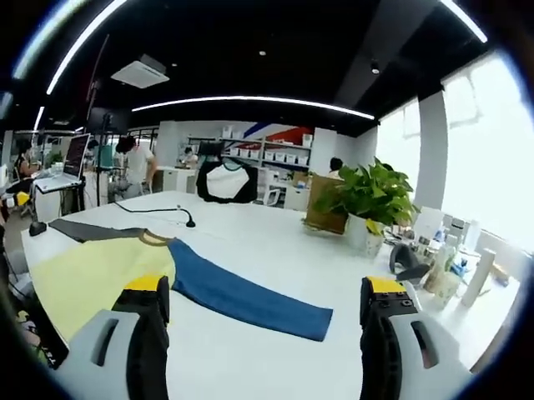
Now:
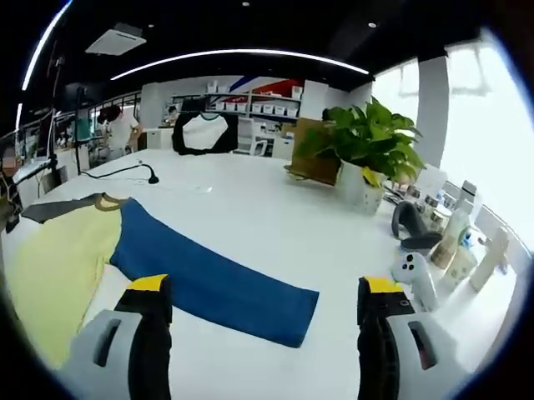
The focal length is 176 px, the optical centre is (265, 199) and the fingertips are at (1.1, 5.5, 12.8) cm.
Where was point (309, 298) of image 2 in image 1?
[325, 314]
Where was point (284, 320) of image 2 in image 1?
[308, 327]
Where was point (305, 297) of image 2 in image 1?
[322, 313]
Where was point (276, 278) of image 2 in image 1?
[300, 300]
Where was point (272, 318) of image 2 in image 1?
[300, 326]
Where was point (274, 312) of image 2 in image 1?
[302, 322]
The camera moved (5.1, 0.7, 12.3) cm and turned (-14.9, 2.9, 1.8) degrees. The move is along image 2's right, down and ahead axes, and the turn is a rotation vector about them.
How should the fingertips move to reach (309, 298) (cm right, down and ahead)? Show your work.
In image 1: (325, 314)
Lens distortion: too large to triangulate
Depth by eye ≈ 20.2 cm
Right of the camera ≈ 5.9 cm
Down from the camera ≈ 13.2 cm
Offset = (right, down, depth) - fingertips = (5.9, 13.2, 20.2) - (1.1, 5.5, 12.8) = (4.8, 7.7, 7.4) cm
If I closed now, would that point be between the fingertips? no
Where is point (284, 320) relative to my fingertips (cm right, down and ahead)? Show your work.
In image 1: (308, 327)
Lens distortion: too large to triangulate
Depth by eye ≈ 17.0 cm
Right of the camera ≈ 2.2 cm
Down from the camera ≈ 14.2 cm
Offset = (right, down, depth) - fingertips = (2.2, 14.2, 17.0) - (1.1, 5.5, 12.8) = (1.1, 8.7, 4.2) cm
If I closed now, would that point be between the fingertips? no
